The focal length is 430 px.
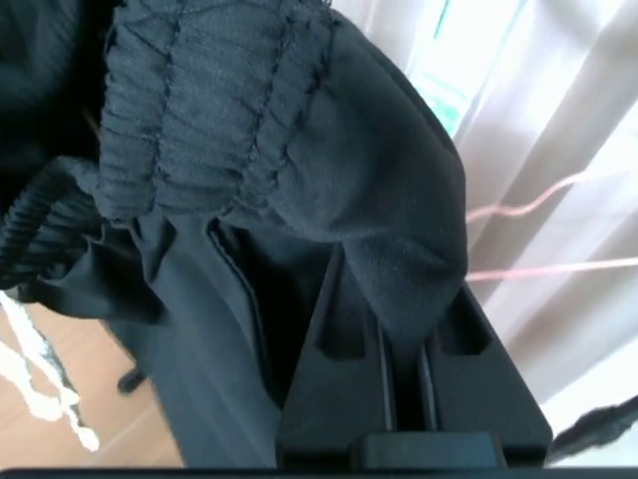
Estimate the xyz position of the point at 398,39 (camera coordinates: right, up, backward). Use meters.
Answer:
(0.112, 0.282, -0.591)

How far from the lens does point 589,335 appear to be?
0.59 metres

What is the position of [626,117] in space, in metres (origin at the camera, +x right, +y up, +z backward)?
(0.327, 0.130, -0.422)

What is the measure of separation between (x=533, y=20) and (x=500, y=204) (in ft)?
0.87

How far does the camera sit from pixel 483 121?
564 millimetres

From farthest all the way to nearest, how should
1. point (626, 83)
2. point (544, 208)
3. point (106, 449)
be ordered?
point (106, 449)
point (544, 208)
point (626, 83)

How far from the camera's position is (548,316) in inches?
26.42

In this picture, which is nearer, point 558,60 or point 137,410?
point 558,60

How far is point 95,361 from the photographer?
4.003ft

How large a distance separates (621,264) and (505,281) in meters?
0.16

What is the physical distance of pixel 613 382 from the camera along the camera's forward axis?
578 mm

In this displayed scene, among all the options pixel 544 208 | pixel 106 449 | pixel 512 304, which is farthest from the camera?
pixel 106 449

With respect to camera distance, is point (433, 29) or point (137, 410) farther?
point (137, 410)

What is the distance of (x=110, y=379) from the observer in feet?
3.91

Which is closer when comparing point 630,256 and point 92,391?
point 630,256

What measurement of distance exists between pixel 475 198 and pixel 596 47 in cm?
26.6

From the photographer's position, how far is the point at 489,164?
0.60m

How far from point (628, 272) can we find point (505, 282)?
168mm

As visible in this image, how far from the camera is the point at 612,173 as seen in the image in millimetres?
461

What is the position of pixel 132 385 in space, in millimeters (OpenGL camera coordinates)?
(-503, -395, -1182)

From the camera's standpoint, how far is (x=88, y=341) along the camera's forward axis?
1253 mm

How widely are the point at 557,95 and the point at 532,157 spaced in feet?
0.30

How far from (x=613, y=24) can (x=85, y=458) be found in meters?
1.33
